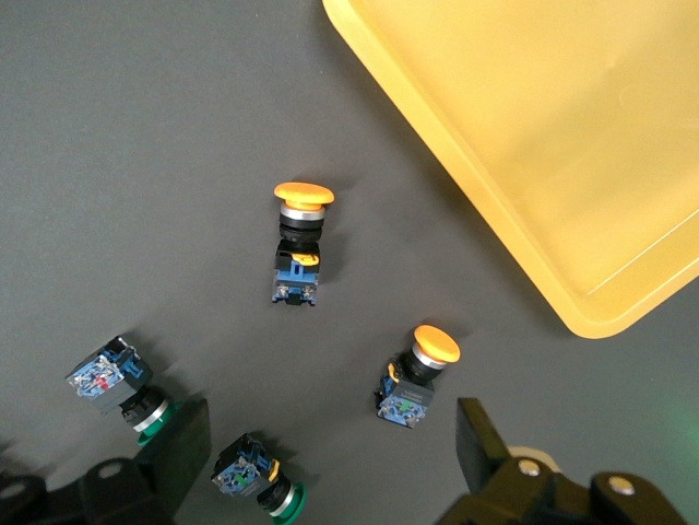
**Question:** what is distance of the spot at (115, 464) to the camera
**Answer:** The range from the camera to the spot at (115, 464) is 10.6 centimetres.

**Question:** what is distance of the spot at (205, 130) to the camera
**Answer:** The range from the camera to the spot at (205, 130) is 27.4 centimetres.

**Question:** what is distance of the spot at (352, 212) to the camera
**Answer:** The range from the camera to the spot at (352, 212) is 30.3 centimetres.

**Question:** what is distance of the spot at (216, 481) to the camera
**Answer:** The range from the camera to the spot at (216, 481) is 34.3 centimetres.

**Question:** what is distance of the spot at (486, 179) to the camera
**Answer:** The range from the camera to the spot at (486, 179) is 27.5 centimetres.

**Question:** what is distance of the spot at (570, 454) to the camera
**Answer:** The range from the camera to the spot at (570, 454) is 40.8 centimetres.

